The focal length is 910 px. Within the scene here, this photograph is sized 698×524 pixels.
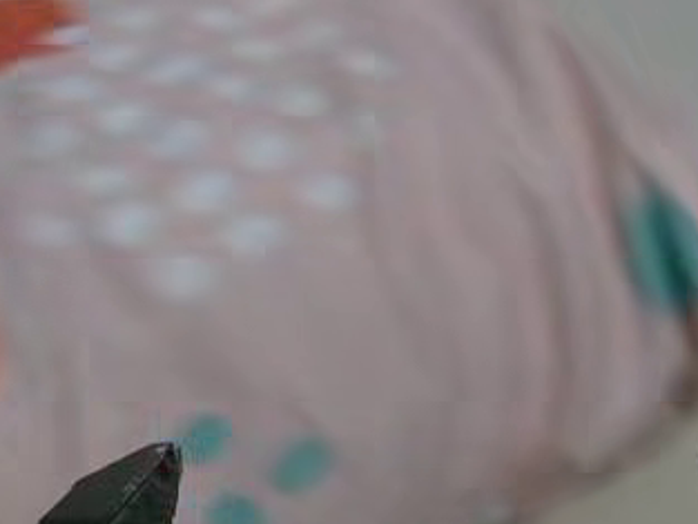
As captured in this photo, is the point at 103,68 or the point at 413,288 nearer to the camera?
the point at 413,288

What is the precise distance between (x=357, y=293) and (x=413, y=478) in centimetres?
5.5

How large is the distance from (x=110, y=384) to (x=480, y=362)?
0.101m

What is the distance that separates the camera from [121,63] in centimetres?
29.5

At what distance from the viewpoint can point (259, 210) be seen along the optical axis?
260 mm

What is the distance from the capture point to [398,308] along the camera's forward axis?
9.90 inches

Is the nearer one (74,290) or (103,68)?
(74,290)

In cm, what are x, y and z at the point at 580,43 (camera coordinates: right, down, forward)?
(7.4, -6.9, 29.3)

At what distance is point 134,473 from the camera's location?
99mm

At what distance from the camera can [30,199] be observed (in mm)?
262

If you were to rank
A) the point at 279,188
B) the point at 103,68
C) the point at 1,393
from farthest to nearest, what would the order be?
1. the point at 103,68
2. the point at 279,188
3. the point at 1,393

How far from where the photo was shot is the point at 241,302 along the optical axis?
9.79 inches

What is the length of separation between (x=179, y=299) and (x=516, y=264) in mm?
95

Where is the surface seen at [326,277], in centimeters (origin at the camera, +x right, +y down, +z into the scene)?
(-0.6, 0.5, 25.2)

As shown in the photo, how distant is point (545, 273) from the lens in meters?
0.258

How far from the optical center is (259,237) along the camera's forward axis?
256 mm

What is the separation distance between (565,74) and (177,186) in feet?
0.405

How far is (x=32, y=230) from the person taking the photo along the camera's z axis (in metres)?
0.256

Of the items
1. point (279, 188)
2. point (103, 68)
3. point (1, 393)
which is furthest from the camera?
point (103, 68)

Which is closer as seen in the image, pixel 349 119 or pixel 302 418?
pixel 302 418

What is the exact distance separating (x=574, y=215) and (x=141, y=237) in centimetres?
12.4

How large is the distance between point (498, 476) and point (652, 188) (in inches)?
3.72

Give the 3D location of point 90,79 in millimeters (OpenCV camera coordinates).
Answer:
(-80, -56, 291)
